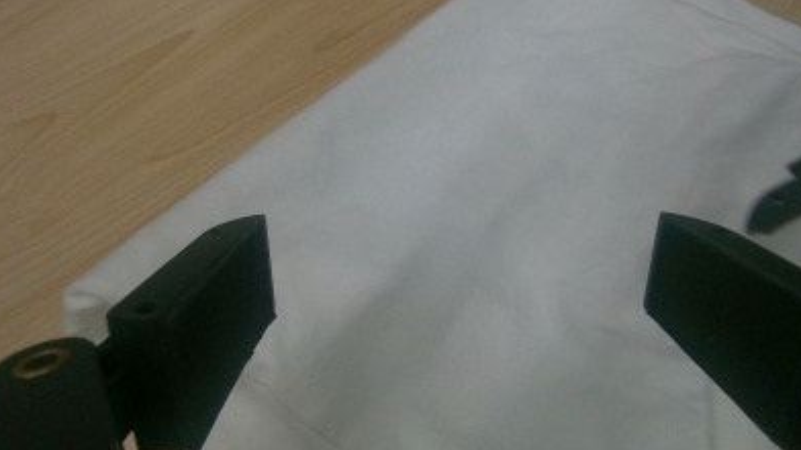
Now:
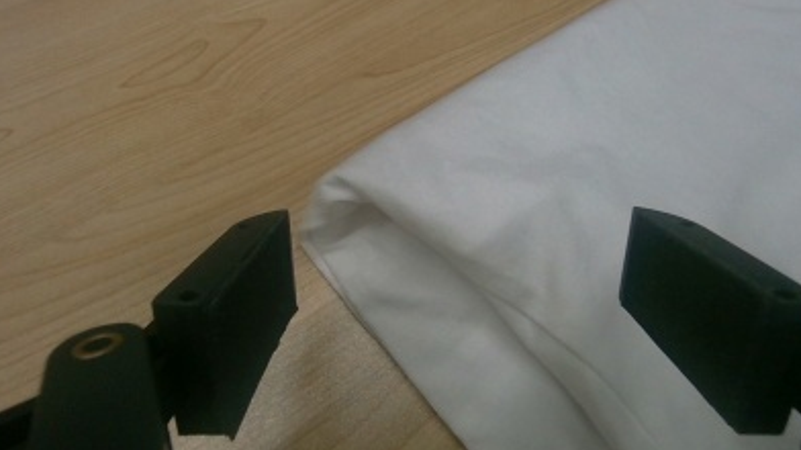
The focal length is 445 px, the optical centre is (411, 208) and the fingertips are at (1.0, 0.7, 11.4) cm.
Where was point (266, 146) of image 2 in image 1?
[52, 247]
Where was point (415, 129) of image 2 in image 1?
[164, 225]
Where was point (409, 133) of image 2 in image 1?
[157, 230]
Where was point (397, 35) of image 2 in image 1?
[187, 111]
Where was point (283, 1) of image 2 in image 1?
[74, 90]
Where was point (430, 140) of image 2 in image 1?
[175, 234]
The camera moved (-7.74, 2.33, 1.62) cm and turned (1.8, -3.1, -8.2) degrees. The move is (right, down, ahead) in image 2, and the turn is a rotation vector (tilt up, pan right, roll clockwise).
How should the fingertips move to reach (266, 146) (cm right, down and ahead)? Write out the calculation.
In image 1: (52, 247)
Lens distortion: small
Corrected for the turn = (52, 247) rotated by (-1.8, 3.1, 8.2) degrees = (87, 211)
Shift in x = 87 - 266 = -179 px
Pixels from centre = 87 - 411 = -324 px
Depth = (focal length · move right - pixels from centre · move ahead) / shift = (445 · (-7.74) - (-324) · 1.62) / (-179) = (-3444.3 - (-524.88)) / (-179) = -2919.42 / (-179) = 16.3 cm
Right of the camera = (x - centre x) · depth / focal length = (266 - 411) · 16.3 / 445 = -5.3 cm
Down from the camera = (y - centre y) · depth / focal length = (146 - 208) · 16.3 / 445 = -2.3 cm
Offset = (right, down, depth) - fingertips = (-5.3, -2.3, 16.3) - (1.0, 0.7, 11.4) = (-6.3, -3.0, 4.9) cm
Would the fingertips close on that exact spot? no
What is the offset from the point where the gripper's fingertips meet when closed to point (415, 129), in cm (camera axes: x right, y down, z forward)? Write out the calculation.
In image 1: (164, 225)
Lens distortion: small
Corrected for the turn = (164, 225) rotated by (-1.8, 3.1, 8.2) degrees = (194, 206)
Shift in x = 194 - 415 = -221 px
Pixels from centre = 194 - 411 = -217 px
Depth = (focal length · move right - pixels from centre · move ahead) / shift = (445 · (-7.74) - (-217) · 1.62) / (-221) = (-3444.3 - (-351.54)) / (-221) = -3092.76 / (-221) = 14.0 cm
Right of the camera = (x - centre x) · depth / focal length = (415 - 411) · 14.0 / 445 = 0.1 cm
Down from the camera = (y - centre y) · depth / focal length = (129 - 208) · 14.0 / 445 = -2.5 cm
Offset = (right, down, depth) - fingertips = (0.1, -2.5, 14.0) - (1.0, 0.7, 11.4) = (-0.9, -3.2, 2.6) cm
Would the fingertips close on that exact spot? no
